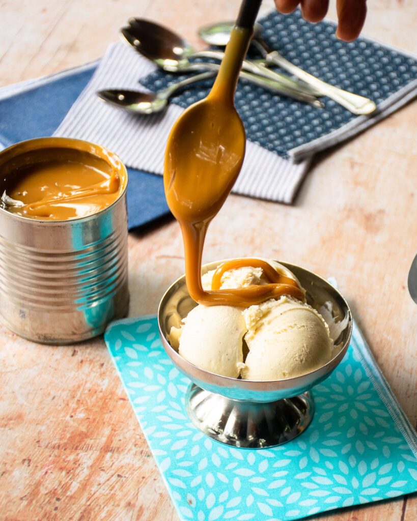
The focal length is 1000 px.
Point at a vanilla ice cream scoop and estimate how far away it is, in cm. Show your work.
Pixel: (245, 276)
Edges: (201, 281), (289, 270)
Span in the image = sqrt((289 - 201)^2 + (281 - 270)^2) = 89 px
True span: about 4.7 cm
Distance from the camera = focal length * true span / span in the image = 1000 * 4.7 / 89 = 52.8 cm
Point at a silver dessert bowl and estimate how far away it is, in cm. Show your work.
Pixel: (253, 398)
Edges: (188, 410), (352, 323)
Span in the image = sqrt((352 - 188)^2 + (410 - 323)^2) = 186 px
True span: about 9.8 cm
Distance from the camera = focal length * true span / span in the image = 1000 * 9.8 / 186 = 52.7 cm
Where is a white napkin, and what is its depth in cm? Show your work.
Pixel: (156, 131)
Edges: (81, 95), (295, 191)
Span in the image = sqrt((295 - 81)^2 + (191 - 95)^2) = 235 px
True span: about 17.4 cm
Distance from the camera = focal length * true span / span in the image = 1000 * 17.4 / 235 = 74.0 cm
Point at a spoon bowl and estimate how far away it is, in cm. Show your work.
Pixel: (201, 155)
Edges: (188, 217), (219, 100)
Span in the image = sqrt((219 - 188)^2 + (217 - 100)^2) = 121 px
True span: about 6.0 cm
Distance from the camera = focal length * true span / span in the image = 1000 * 6.0 / 121 = 49.6 cm
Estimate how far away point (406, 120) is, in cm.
78.8
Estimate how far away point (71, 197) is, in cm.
55.4
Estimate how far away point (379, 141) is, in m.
0.762
